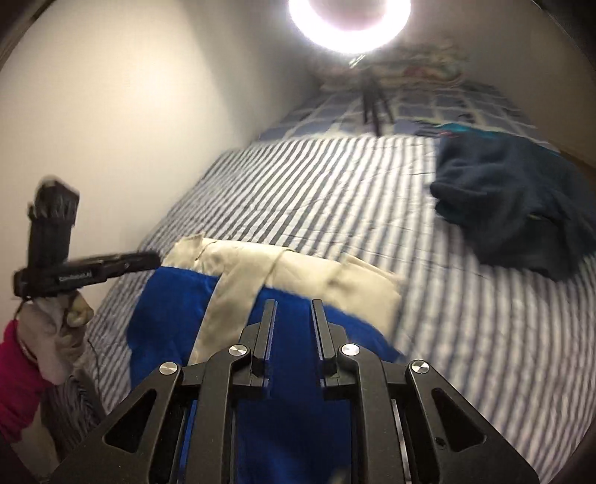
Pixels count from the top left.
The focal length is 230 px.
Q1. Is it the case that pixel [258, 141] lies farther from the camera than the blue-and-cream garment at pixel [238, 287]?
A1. yes

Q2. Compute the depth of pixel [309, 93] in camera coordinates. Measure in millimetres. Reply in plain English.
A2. Pixel [309, 93] is at a depth of 963 millimetres.

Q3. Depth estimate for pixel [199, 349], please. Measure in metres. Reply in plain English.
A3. Pixel [199, 349] lies at roughly 0.183 metres from the camera.

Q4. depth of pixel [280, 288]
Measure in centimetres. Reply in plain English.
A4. Relative to the camera, pixel [280, 288] sits at a depth of 19.8 centimetres.

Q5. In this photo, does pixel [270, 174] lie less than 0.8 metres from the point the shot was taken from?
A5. yes

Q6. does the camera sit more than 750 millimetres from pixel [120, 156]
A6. no

